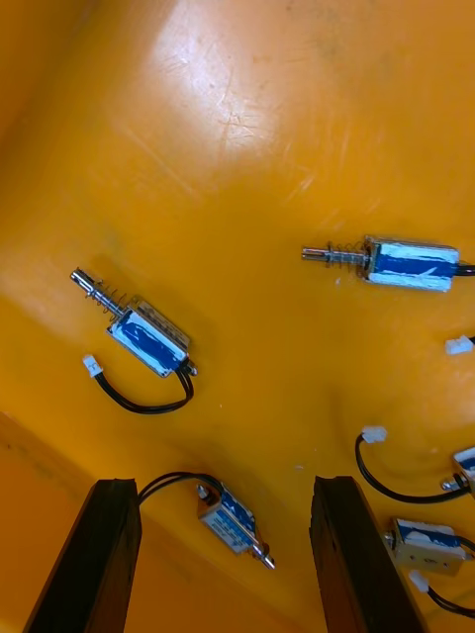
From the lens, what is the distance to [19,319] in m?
0.164

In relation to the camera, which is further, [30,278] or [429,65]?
[30,278]

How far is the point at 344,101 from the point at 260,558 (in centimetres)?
20.2

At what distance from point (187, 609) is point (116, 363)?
12.0cm

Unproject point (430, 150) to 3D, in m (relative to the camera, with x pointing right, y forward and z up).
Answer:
(0.071, 0.136, 0.055)

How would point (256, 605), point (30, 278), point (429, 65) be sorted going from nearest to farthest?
point (429, 65) < point (30, 278) < point (256, 605)

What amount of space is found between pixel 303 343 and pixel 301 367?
1.1cm

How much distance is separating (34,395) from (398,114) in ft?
0.610

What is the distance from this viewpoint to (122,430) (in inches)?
7.05

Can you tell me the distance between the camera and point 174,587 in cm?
18.1

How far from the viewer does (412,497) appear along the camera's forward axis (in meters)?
0.174

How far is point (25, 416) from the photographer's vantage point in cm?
17.9

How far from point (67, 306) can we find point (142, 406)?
0.054m

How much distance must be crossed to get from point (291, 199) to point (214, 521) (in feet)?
0.469

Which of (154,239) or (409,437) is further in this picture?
(409,437)

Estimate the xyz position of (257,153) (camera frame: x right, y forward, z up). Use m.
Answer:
(0.011, 0.139, 0.055)

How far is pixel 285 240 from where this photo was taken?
14.8cm

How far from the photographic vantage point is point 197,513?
0.191 m

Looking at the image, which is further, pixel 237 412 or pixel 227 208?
pixel 237 412

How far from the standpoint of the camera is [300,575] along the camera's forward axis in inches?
7.96

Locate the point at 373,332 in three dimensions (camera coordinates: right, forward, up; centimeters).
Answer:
(5.9, 15.7, -1.0)

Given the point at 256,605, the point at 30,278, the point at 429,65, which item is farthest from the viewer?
the point at 256,605

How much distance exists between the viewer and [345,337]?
159 mm
